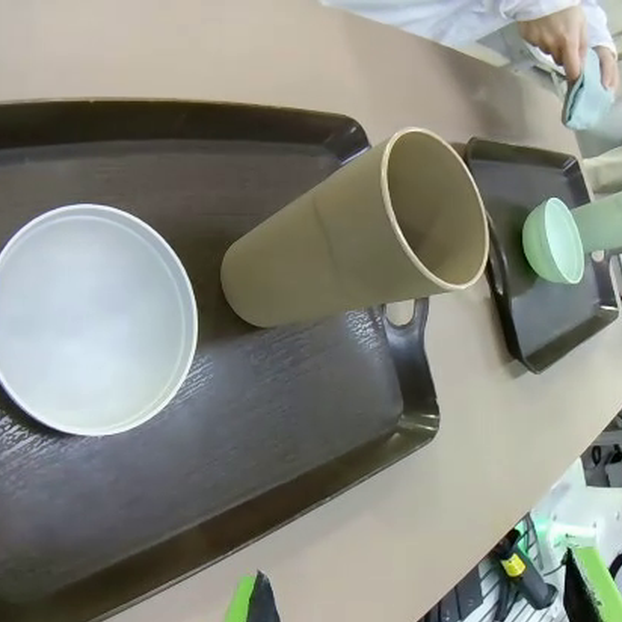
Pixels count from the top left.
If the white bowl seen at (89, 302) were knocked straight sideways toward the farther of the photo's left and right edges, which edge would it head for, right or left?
right
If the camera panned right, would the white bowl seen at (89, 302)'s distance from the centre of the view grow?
yes
